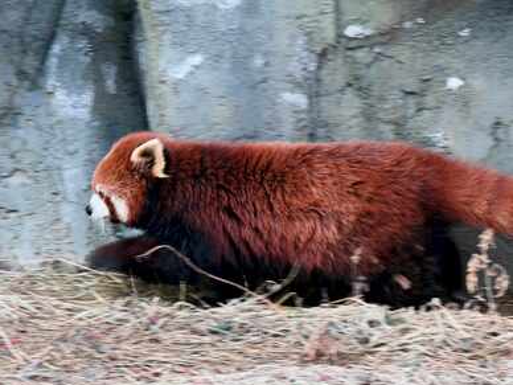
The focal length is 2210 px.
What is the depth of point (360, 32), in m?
12.039
